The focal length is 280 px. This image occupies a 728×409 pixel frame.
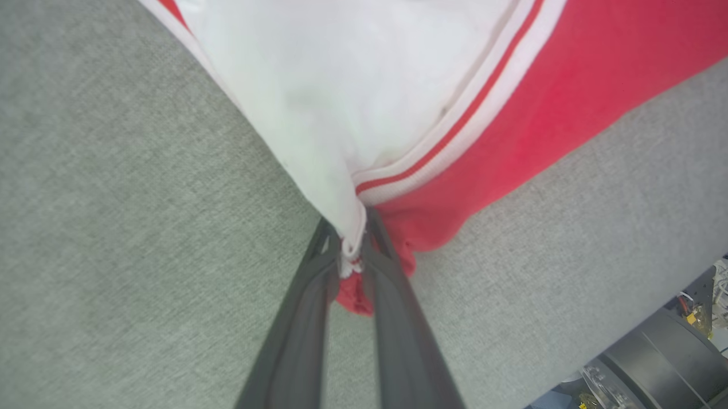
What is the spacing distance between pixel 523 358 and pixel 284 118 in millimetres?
165

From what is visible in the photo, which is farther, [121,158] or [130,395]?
[130,395]

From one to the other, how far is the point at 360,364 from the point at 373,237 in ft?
0.23

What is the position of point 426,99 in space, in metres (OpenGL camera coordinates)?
(0.022, 0.037, -0.097)

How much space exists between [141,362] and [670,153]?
0.821 feet

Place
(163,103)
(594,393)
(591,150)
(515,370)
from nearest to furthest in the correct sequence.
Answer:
(163,103), (591,150), (515,370), (594,393)

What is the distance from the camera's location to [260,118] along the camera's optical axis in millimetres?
94

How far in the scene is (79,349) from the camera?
11.1cm

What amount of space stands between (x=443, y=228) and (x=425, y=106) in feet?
0.15

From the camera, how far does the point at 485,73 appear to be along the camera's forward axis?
9.5 centimetres

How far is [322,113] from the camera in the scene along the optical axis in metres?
0.10

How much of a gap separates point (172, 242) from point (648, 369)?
0.47m

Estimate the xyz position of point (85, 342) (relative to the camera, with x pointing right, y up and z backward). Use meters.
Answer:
(-0.115, -0.057, -0.110)

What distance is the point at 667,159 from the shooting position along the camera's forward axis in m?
0.12

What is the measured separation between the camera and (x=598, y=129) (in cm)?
10.9

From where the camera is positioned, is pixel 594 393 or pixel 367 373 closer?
pixel 367 373

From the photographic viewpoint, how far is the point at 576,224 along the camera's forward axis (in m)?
0.12

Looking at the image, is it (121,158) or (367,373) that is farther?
(367,373)

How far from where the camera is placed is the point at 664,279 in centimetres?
15.0

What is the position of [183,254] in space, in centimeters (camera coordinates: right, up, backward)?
(-6.8, -1.9, -10.5)

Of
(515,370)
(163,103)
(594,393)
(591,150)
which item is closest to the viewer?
(163,103)

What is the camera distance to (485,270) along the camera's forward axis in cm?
12.3

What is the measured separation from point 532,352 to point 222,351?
5.94 inches
